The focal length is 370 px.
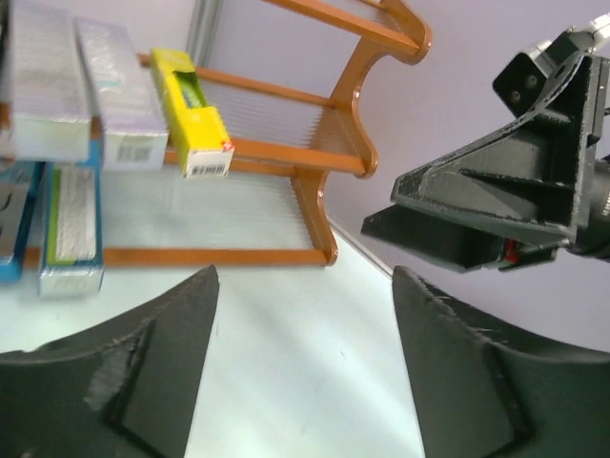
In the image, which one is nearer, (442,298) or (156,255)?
(442,298)

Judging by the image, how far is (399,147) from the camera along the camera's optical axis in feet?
1.850

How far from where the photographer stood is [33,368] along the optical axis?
50 millimetres

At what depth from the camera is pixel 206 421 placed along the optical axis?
1.151 feet

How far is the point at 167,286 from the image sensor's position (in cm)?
41.8

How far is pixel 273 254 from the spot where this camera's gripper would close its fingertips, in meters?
0.335

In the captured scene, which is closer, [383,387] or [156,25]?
[383,387]

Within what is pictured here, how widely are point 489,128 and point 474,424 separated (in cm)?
49.0

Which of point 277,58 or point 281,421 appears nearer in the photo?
point 281,421

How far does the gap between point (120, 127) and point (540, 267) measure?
1.832 ft

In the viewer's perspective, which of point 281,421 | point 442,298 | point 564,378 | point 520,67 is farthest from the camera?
point 281,421

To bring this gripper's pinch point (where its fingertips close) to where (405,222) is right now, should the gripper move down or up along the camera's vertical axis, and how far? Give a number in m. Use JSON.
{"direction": "up", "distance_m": 0.024}

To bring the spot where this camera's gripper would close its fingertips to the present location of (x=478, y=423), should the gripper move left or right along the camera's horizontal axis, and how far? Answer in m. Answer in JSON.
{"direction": "right", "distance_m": 0.036}

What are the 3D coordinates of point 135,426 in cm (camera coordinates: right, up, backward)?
(-3.7, -4.2, -7.9)

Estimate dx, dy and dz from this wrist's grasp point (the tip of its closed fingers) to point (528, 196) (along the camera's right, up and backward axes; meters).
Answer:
(0.113, 0.036, -0.037)

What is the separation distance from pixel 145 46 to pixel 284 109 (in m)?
0.306

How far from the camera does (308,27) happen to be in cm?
55.3

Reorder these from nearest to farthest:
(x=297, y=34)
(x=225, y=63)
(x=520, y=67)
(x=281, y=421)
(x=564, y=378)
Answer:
1. (x=564, y=378)
2. (x=520, y=67)
3. (x=281, y=421)
4. (x=297, y=34)
5. (x=225, y=63)

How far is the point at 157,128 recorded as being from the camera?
281 millimetres

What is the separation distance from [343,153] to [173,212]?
0.232 m

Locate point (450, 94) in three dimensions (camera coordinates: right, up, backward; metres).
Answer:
(0.189, 0.182, -0.492)

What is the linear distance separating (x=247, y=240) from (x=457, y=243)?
12.13 inches

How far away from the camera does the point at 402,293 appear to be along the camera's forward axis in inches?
5.15

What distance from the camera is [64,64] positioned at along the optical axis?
0.286 metres

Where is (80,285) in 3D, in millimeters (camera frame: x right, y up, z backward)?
(-209, -49, -338)

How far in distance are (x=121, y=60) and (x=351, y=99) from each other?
0.275 meters

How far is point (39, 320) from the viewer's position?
34.4cm
